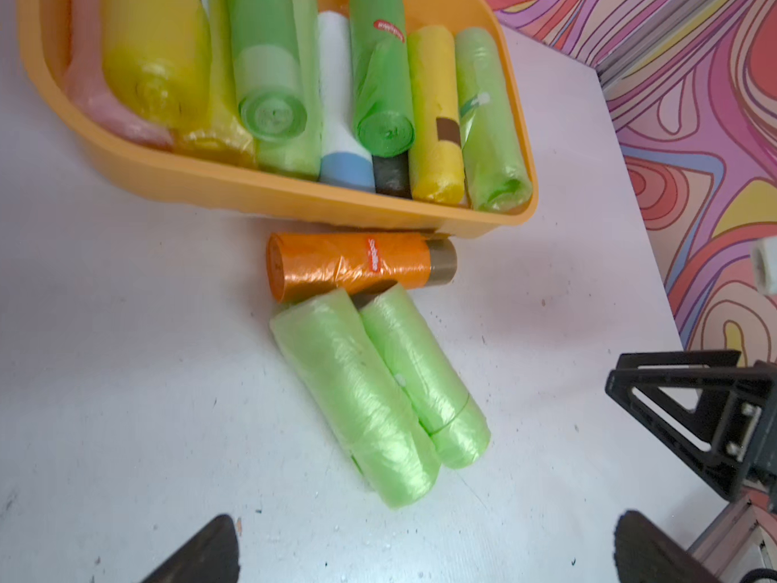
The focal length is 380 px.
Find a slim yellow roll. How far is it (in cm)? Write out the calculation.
Location: (437, 173)
Endpoints: (430, 26), (438, 202)
Size in pixels = sqrt((438 - 430)^2 + (202 - 26)^2) = 176 px
Actual size ≈ 13.8 cm
Depth = focal length * actual size / size in pixels = 380 * 13.8 / 176 = 29.8 cm
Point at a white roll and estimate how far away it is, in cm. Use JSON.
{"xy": [346, 159], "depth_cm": 28.3}
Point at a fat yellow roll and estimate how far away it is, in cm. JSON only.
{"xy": [217, 138], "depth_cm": 22.4}
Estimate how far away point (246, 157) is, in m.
0.24
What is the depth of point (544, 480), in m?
0.38
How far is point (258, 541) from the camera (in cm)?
23.4
